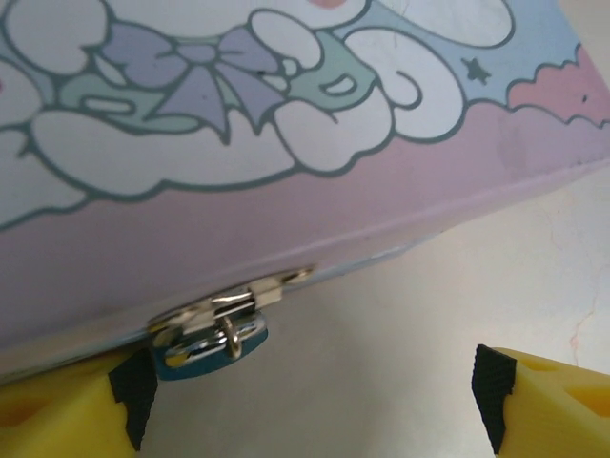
**Question:** Toward the tin at (287, 219): does the padlock at (212, 342) go closer to the camera or farther from the camera?
A: farther
B: closer
**Answer:** B: closer

**Question:** Pick up or down. In the frame, which way is the padlock at (212, 342) from the tin at (287, 219)?
A: down
B: up
**Answer:** A: down

**Question:** Should the robot move its gripper left or right to get away from the padlock at (212, 342)?
A: right
B: left
**Answer:** A: right

